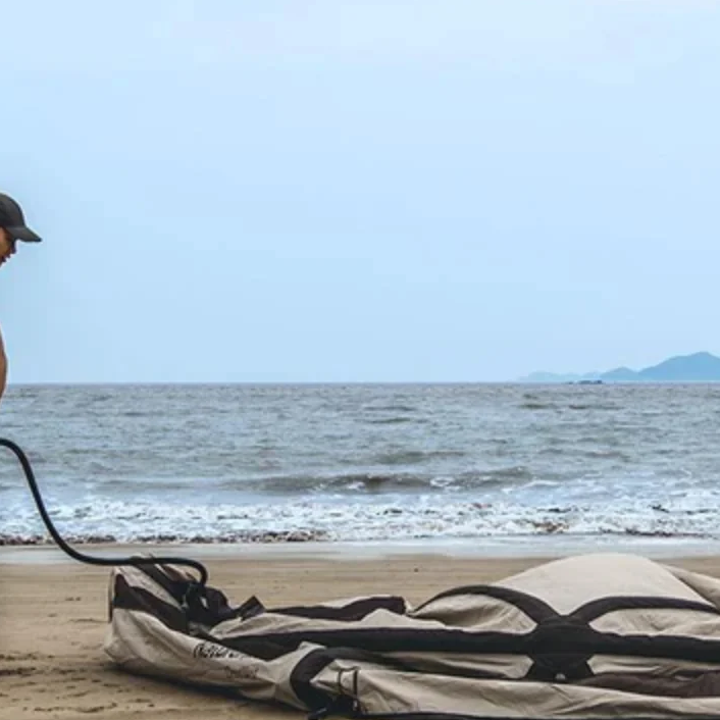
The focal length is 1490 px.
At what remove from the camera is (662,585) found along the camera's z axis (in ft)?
16.9

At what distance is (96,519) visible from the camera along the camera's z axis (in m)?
16.3

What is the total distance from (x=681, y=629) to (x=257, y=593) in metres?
4.07

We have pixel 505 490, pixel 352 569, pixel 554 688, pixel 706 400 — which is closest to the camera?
pixel 554 688

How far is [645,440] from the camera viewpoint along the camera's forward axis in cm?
3172

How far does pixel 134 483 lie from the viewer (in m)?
21.5

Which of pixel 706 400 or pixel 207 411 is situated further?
pixel 706 400

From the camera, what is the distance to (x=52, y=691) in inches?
193

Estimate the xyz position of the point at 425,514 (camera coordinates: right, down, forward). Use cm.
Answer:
(73, 171, 1646)

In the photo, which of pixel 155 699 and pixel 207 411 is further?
pixel 207 411

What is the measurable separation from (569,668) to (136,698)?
1388 mm

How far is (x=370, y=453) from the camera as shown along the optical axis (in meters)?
27.5

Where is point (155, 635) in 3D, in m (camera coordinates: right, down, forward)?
(-0.70, 0.94, 5.04)

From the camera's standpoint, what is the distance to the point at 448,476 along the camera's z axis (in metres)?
22.3

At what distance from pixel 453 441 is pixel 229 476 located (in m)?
9.21

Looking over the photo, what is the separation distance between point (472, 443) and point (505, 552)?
18467mm

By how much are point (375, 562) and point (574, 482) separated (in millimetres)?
10930

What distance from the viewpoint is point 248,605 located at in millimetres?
5384

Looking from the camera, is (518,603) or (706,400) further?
(706,400)

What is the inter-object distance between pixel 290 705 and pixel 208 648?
16.1 inches

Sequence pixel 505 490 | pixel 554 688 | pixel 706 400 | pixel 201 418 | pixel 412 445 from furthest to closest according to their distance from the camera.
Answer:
pixel 706 400 > pixel 201 418 > pixel 412 445 > pixel 505 490 > pixel 554 688

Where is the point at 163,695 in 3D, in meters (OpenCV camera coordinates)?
(-0.64, 1.10, 4.82)

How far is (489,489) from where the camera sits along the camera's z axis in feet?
67.5
